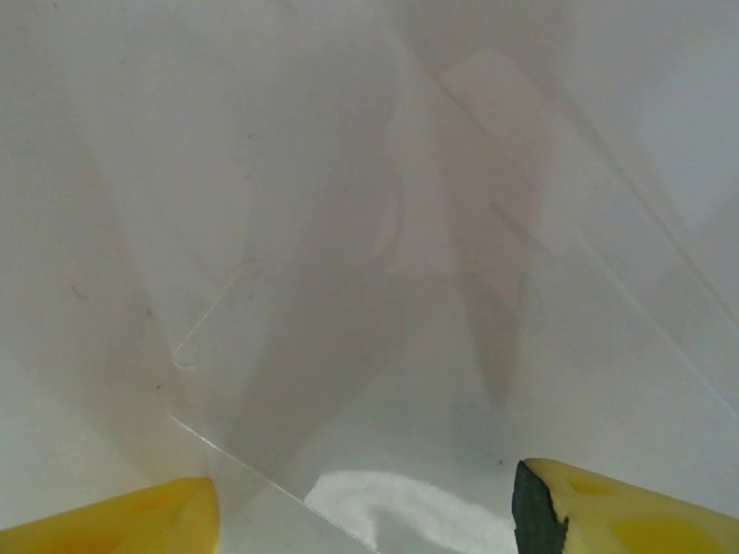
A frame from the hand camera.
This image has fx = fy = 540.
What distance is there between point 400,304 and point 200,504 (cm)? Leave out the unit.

4.5

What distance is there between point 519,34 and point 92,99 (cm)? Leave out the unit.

6.3

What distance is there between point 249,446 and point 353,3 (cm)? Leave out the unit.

7.3

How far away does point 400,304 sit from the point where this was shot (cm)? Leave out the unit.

9.0

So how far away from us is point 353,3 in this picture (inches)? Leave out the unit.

3.1

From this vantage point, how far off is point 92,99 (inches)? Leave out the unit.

3.0

